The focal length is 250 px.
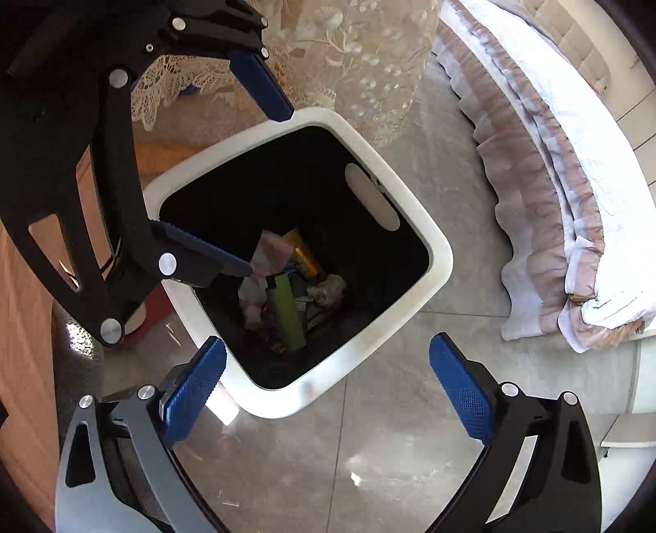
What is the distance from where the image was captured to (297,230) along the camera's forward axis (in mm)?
434

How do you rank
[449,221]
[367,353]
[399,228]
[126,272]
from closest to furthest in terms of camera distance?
[126,272] → [367,353] → [399,228] → [449,221]

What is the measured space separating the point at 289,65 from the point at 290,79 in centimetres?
1.6

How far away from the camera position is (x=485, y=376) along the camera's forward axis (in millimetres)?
70

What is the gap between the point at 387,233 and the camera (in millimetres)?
251

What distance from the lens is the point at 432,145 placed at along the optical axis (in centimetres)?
64.4

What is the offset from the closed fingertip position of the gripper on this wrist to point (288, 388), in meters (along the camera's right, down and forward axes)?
(-0.026, 0.039, 0.018)

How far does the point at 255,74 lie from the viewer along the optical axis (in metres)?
0.099

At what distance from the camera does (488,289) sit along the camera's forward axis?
54.7 cm

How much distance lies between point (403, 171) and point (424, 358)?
0.450 metres

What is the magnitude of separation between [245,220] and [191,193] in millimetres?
125

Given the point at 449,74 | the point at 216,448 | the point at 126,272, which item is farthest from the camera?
the point at 449,74

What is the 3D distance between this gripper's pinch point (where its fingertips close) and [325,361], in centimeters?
3.7

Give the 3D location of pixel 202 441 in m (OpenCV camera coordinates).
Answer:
(-0.231, 0.321, 0.346)

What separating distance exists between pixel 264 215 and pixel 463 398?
319mm

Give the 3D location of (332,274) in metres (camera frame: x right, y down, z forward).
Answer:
(0.009, 0.009, 0.436)

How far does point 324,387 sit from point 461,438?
539 millimetres

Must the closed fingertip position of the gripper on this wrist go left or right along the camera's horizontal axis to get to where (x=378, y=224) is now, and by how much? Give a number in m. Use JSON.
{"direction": "right", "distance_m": 0.052}

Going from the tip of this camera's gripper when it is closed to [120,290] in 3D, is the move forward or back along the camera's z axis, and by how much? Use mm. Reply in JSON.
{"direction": "back", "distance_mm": 71}

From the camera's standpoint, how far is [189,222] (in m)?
0.218

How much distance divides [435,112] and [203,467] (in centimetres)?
118.6

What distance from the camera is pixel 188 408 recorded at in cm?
6.7

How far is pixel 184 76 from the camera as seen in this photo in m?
0.148

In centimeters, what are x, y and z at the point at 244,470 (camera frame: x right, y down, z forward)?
(-15.7, 38.0, 34.6)

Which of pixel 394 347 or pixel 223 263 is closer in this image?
pixel 223 263

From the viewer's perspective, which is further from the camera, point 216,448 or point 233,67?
point 216,448
